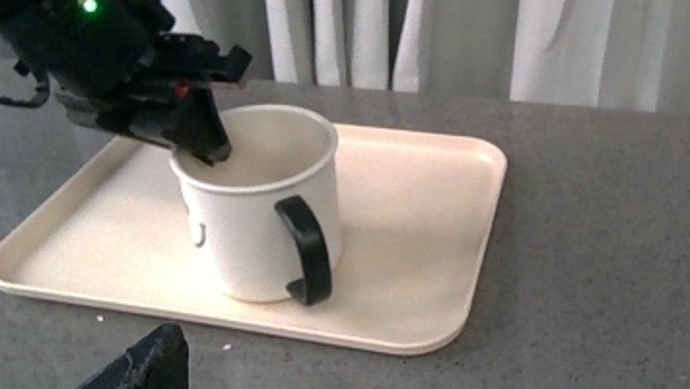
Fingertips: closer than 0.4 m to the mug? (yes/no)
Answer:
Yes
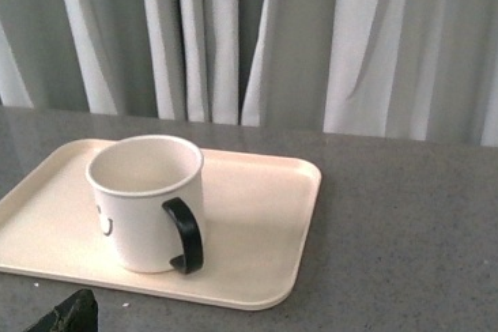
Fingertips: closer than 0.2 m to the mug? (yes/no)
Answer:
No
